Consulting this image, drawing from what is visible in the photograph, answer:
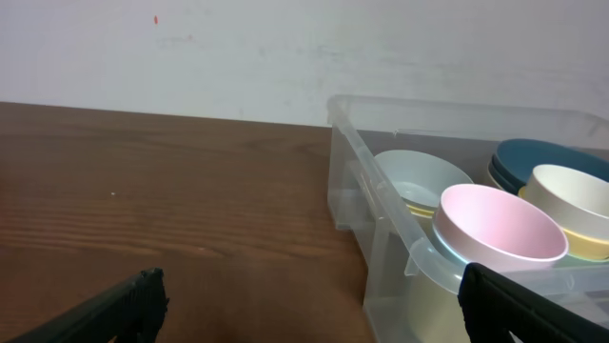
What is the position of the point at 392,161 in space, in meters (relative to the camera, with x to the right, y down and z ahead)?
(0.112, -0.014, 0.404)

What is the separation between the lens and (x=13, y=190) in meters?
0.36

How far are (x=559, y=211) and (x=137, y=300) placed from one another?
0.909ft

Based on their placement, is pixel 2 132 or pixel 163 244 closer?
pixel 163 244

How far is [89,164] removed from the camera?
424 millimetres

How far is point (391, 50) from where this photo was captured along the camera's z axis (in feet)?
1.77

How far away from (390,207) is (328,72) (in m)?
0.42

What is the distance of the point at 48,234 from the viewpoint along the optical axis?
31.0 centimetres

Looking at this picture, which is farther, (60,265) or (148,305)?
(60,265)

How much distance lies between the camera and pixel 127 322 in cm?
7.6

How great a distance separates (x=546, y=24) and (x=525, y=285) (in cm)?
57.7

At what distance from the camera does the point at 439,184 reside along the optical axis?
0.39 meters

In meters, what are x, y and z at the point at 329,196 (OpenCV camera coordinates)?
(0.031, 0.033, 0.411)

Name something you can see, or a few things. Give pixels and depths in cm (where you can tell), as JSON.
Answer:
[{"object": "container wall", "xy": [382, 219]}, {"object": "white wall", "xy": [284, 48], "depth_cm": 53.2}]

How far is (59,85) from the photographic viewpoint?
0.55m

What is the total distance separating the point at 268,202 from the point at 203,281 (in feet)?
0.45

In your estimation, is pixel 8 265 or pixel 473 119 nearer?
pixel 8 265

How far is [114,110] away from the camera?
0.58m
